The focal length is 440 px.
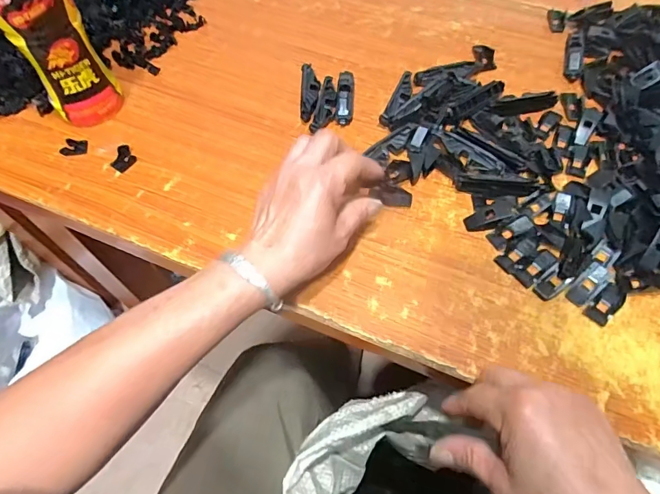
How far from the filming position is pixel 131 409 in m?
0.284

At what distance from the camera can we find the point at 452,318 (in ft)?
1.196

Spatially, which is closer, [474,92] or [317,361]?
[474,92]

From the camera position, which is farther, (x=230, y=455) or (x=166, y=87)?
(x=166, y=87)

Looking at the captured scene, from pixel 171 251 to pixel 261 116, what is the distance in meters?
0.184

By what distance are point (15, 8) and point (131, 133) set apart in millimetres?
140

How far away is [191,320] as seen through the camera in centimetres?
29.8

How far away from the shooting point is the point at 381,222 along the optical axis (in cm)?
41.2

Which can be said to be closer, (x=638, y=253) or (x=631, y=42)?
(x=638, y=253)

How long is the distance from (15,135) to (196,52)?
0.220 m

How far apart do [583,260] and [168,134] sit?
42.2 centimetres

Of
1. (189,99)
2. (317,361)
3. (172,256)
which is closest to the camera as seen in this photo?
(172,256)

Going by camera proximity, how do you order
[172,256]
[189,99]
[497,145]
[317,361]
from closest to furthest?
[172,256] → [497,145] → [189,99] → [317,361]

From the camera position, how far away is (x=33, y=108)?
49.6cm

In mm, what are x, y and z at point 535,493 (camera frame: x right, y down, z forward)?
(112, 134, 241)

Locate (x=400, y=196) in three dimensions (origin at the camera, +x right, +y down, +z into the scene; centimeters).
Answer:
(6.7, -4.8, 42.5)

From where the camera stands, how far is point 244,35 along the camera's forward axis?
1.807 feet

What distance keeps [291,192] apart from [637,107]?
37.5 centimetres

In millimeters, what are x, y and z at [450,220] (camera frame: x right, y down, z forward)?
(112, -25, 414)

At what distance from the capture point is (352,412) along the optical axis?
40.7cm

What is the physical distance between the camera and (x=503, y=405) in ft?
0.876

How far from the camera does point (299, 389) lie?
0.486 metres

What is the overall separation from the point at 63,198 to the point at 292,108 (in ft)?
0.819
